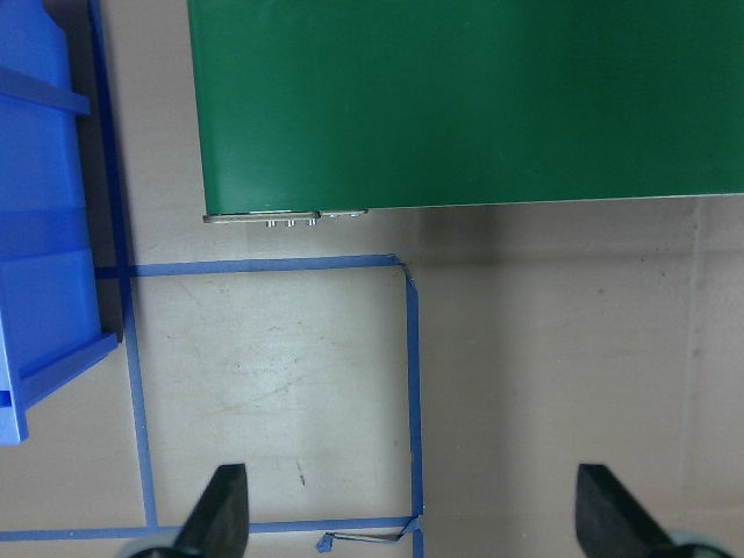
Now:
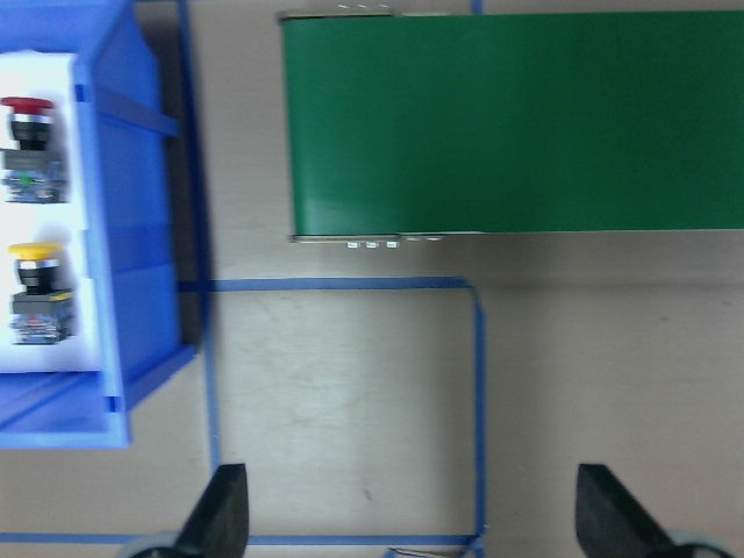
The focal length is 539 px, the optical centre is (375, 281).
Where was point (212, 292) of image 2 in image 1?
[134, 277]
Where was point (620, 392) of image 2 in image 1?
[554, 368]
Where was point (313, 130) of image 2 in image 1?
[222, 103]
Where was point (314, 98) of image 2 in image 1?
[222, 69]
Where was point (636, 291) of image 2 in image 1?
[567, 266]
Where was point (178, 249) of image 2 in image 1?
[95, 233]
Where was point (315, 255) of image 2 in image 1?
[240, 236]
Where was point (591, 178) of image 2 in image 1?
[512, 150]
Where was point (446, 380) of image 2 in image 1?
[380, 361]
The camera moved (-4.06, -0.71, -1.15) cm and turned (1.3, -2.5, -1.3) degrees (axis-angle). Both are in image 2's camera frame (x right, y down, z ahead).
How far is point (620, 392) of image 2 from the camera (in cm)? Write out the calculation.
Match in image 1: (554, 368)
Lens distortion: small
Corrected for the turn = (554, 368) rotated by (-1.3, 2.5, 1.3) degrees = (579, 386)
Parallax in x = 579 - 620 = -41 px
Pixels from centre = 579 - 375 = 204 px
Depth = (focal length * move right - pixels from centre * move ahead) / parallax = (539 * (-4.06) - 204 * (-1.15)) / (-41) = (-2188.34 - (-234.6)) / (-41) = -1953.74 / (-41) = 47.7 cm
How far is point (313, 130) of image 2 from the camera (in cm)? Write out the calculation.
Match in image 1: (222, 103)
Lens distortion: small
Corrected for the turn = (222, 103) rotated by (-1.3, 2.5, 1.3) degrees = (252, 115)
Parallax in x = 252 - 313 = -61 px
Pixels from centre = 252 - 375 = -123 px
Depth = (focal length * move right - pixels from centre * move ahead) / parallax = (539 * (-4.06) - (-123) * (-1.15)) / (-61) = (-2188.34 - 141.45) / (-61) = -2329.79 / (-61) = 38.2 cm
